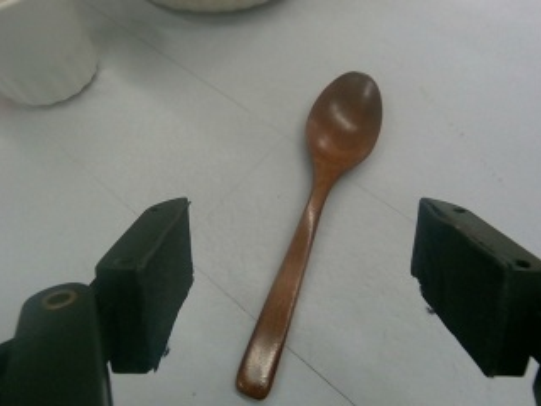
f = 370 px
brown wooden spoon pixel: <310, 220>
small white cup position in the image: <17, 46>
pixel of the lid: No lid in view.
